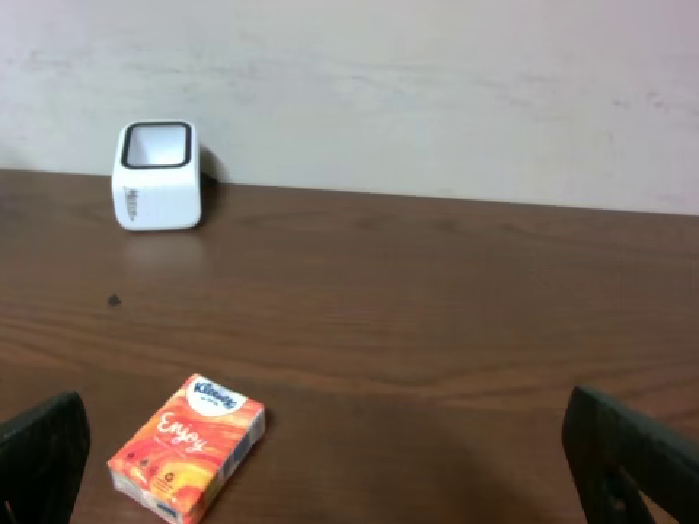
(1) What's the distance from my viewpoint to point (408, 223)?
Solution: 54.2 cm
(2) If I'm looking through this camera, how far away is point (475, 363)?
Solution: 35.7 cm
(3) What distance is there between point (230, 482) and point (21, 350)?
Solution: 20.0 cm
(4) Measured from the camera, is point (230, 482) farther than point (21, 350)?
Solution: No
(5) From this vantage point, how far off is point (439, 98)?
Solution: 53.6 cm
